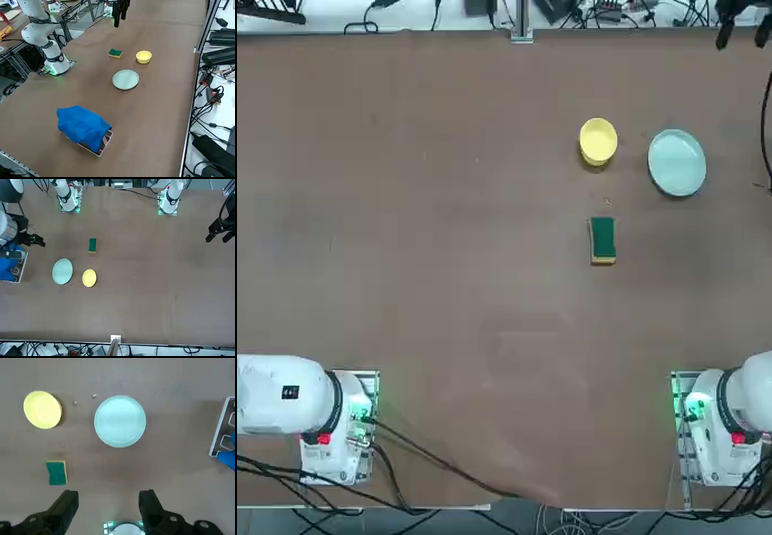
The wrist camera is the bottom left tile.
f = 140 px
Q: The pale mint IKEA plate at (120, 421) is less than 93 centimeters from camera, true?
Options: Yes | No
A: Yes
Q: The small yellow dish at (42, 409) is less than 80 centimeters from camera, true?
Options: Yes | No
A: Yes
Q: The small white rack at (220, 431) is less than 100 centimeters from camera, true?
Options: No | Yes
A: Yes
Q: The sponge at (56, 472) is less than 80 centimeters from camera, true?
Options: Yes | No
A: Yes
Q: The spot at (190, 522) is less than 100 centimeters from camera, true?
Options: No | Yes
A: Yes
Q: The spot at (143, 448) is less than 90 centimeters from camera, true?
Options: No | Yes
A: Yes
